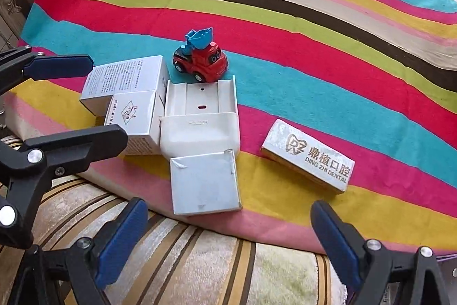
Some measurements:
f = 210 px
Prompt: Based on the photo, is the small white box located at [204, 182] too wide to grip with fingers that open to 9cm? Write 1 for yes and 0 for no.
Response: 0

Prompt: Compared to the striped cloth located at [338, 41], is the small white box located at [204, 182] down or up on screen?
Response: Down

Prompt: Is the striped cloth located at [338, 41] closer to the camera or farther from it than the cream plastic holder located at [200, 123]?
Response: Farther

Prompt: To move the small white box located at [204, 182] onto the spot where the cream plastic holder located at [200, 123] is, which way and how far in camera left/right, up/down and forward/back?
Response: 0.6cm left, 4.1cm up, 2.7cm forward

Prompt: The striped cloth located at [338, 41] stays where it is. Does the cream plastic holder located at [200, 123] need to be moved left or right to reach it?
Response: Right

